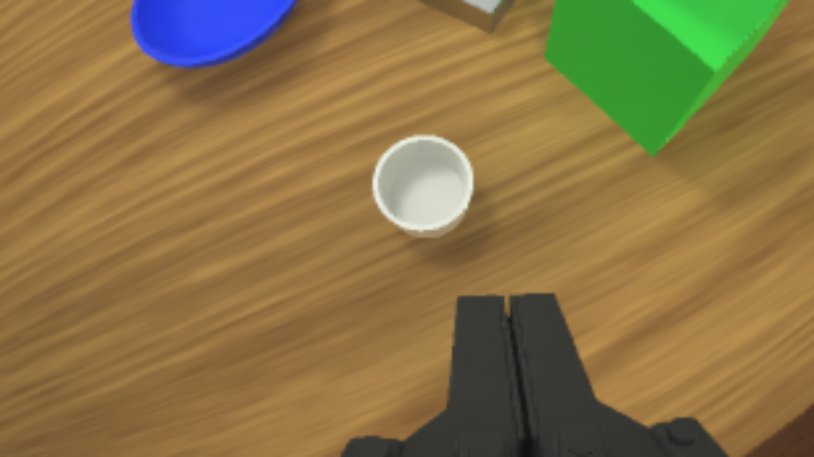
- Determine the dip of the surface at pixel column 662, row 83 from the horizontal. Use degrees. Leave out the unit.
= 90
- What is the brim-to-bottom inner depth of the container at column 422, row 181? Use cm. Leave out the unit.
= 1.5
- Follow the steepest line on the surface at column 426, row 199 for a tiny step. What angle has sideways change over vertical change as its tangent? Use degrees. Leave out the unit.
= 90
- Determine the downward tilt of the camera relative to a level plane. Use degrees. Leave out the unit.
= 73
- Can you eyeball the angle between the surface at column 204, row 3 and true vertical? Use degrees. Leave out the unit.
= 88
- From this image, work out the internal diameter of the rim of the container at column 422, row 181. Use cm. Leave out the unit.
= 3.0
